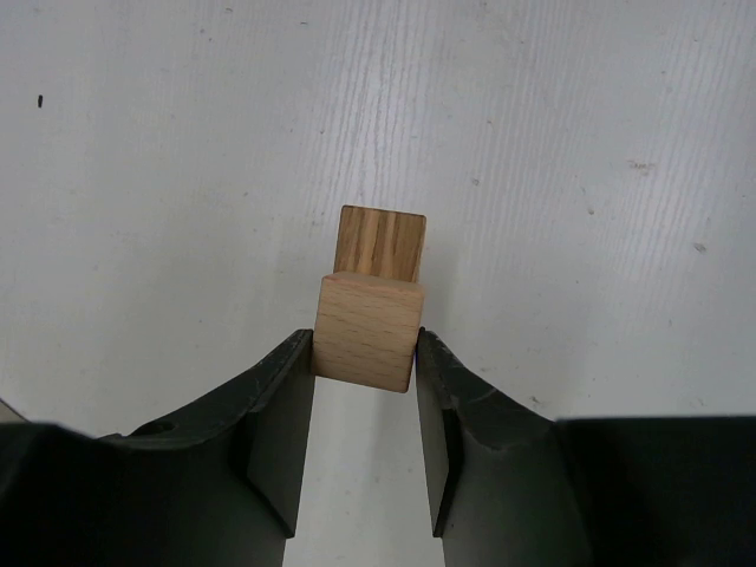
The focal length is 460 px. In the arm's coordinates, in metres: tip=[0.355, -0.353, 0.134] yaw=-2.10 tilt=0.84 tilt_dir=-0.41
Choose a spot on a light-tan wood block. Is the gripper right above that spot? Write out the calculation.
Light-tan wood block: pixel (369, 313)
Spot straight below the gripper: (363, 340)
Gap right in the image ≈ 0.004 m
Gap up in the image ≈ 0.011 m
Image right, in the arm's axes = (cos(yaw), sin(yaw)) = (cos(-2.10), sin(-2.10)) = (-0.505, -0.863)
Image up, in the arm's axes = (-sin(yaw), cos(yaw)) = (0.863, -0.505)
Move = gap right × image right + gap up × image up = 0.004 × (-0.505, -0.863) + 0.011 × (0.863, -0.505) = (0.007, -0.009) m
New position = tip + move = (0.355, -0.353) + (0.007, -0.009) = (0.362, -0.362) m
Distance to move = √(0.007² + (-0.009)²) = 0.011 m
Lined up (within 0.02 m)? 0.011 < 0.02, so yes
